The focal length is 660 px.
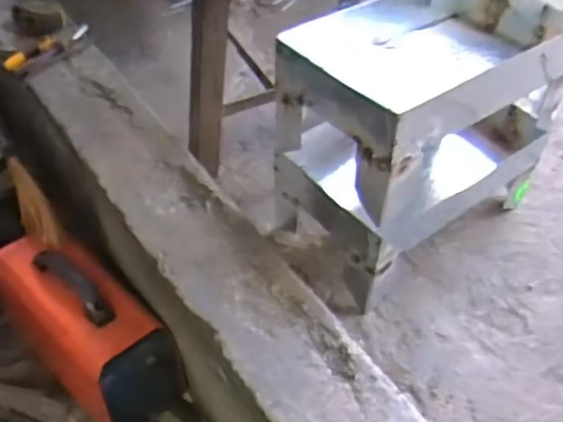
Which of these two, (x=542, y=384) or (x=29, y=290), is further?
(x=29, y=290)

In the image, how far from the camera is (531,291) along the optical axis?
0.989 meters

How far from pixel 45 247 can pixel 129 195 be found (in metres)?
0.209

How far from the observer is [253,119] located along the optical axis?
49.46 inches

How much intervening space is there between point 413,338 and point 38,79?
737 millimetres

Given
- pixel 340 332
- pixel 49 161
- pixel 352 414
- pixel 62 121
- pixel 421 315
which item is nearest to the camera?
pixel 352 414

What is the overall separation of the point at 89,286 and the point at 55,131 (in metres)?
0.275

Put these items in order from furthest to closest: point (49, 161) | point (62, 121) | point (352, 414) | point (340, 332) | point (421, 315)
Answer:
point (49, 161), point (62, 121), point (421, 315), point (340, 332), point (352, 414)

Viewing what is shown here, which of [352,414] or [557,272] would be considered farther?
[557,272]

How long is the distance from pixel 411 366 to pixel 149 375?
0.406 metres

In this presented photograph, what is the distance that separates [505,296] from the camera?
983 millimetres

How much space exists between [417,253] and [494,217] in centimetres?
15.8

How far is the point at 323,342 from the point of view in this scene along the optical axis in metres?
0.801

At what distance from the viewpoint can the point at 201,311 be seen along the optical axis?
0.817 meters

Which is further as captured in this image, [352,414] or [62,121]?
[62,121]

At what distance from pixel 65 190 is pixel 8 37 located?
299 mm

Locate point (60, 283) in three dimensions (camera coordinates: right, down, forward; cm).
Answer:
(-34.6, 11.5, 104.4)

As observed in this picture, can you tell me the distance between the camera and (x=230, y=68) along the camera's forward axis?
4.339 feet

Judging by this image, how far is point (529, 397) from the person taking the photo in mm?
857

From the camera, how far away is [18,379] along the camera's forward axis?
115.2 centimetres

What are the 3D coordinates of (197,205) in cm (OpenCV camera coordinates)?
(-12.3, -0.6, 98.0)

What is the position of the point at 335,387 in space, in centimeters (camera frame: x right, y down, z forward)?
(6.3, 20.5, 75.1)

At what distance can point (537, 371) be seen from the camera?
881 mm
